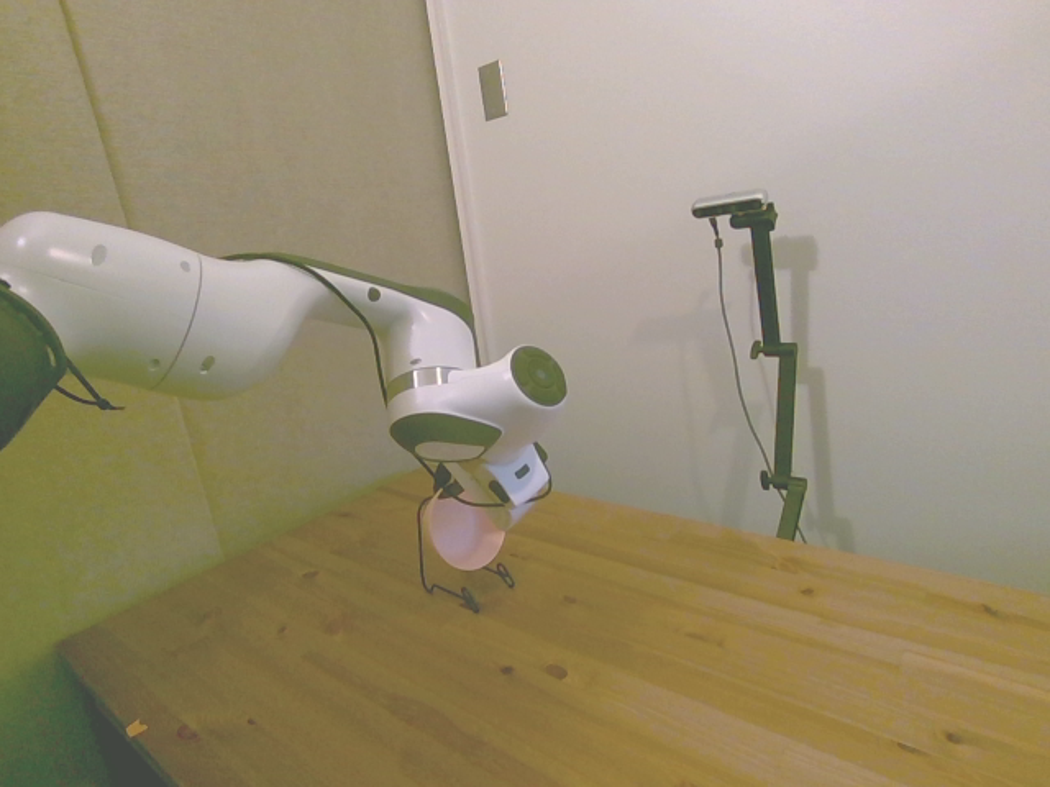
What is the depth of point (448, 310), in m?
0.665
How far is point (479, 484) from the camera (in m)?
0.790
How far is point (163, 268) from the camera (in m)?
0.433
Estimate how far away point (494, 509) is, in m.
0.794
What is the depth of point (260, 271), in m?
0.506
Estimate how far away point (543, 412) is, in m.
0.632
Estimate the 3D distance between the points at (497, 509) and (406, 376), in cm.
24.0
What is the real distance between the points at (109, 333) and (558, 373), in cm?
38.4
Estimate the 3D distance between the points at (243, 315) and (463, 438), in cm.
23.5
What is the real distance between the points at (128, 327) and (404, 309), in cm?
26.9
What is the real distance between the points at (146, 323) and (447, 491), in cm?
50.5
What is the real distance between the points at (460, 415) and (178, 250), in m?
0.274
